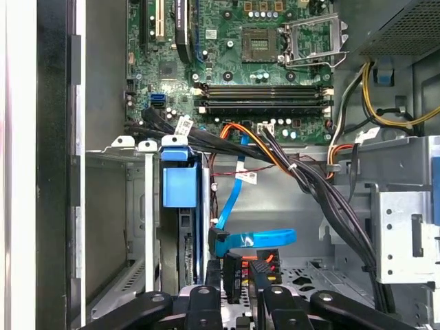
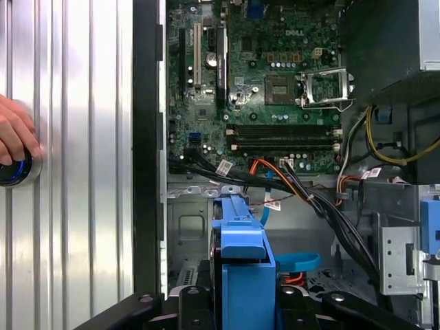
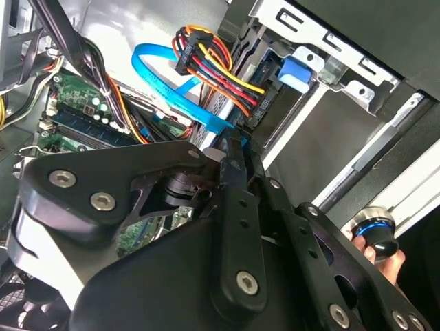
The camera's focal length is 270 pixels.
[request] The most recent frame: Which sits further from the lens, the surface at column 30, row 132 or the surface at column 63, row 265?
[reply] surface at column 30, row 132
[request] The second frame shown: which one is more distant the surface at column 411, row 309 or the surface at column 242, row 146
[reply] surface at column 242, row 146
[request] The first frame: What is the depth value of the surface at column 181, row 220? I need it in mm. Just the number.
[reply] 186
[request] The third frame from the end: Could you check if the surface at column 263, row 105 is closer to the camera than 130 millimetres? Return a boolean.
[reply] false
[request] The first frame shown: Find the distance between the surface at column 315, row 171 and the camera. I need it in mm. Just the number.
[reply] 271
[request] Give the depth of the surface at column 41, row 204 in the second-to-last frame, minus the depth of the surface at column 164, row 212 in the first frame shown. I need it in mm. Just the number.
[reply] 211
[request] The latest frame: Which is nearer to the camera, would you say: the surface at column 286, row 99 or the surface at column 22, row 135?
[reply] surface at column 286, row 99
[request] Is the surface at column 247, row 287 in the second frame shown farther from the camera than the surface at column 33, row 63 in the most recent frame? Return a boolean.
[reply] false
